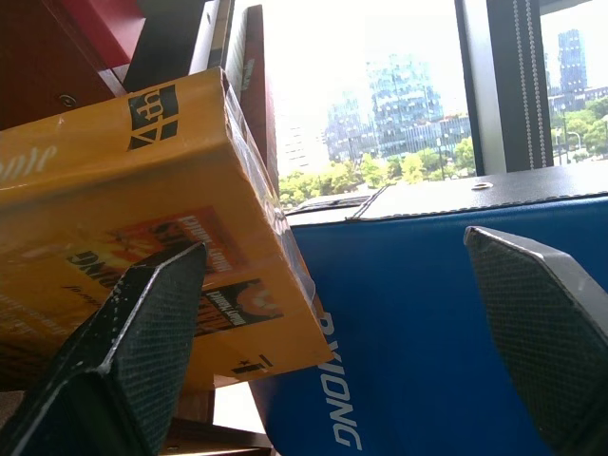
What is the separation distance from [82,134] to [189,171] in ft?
0.11

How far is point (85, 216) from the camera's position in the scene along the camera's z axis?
0.09 metres

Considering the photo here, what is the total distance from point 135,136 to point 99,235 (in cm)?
2.9

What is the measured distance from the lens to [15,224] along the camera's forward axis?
94 millimetres

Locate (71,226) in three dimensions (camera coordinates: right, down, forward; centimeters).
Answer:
(-6.0, -0.1, 9.6)

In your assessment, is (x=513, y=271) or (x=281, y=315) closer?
(x=513, y=271)

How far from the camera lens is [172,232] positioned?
4.02 inches

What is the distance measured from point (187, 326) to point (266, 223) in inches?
1.37

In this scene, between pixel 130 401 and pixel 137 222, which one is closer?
pixel 130 401

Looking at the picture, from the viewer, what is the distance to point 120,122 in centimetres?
9.6

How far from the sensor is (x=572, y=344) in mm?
64

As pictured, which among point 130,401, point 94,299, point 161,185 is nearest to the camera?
point 130,401

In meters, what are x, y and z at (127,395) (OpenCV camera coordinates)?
(-0.029, 0.027, 0.060)

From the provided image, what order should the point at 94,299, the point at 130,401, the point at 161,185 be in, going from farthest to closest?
the point at 94,299, the point at 161,185, the point at 130,401

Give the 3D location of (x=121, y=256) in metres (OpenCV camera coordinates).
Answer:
(-0.052, 0.008, 0.107)

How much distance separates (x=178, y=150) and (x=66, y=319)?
88 mm

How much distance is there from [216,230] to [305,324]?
0.222 feet

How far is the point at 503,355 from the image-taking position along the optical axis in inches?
3.43

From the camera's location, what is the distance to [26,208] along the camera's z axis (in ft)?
0.30

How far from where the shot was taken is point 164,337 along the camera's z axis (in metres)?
0.07

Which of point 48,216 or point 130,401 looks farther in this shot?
point 48,216

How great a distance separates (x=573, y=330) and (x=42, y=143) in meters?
0.12

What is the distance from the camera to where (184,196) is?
0.09m
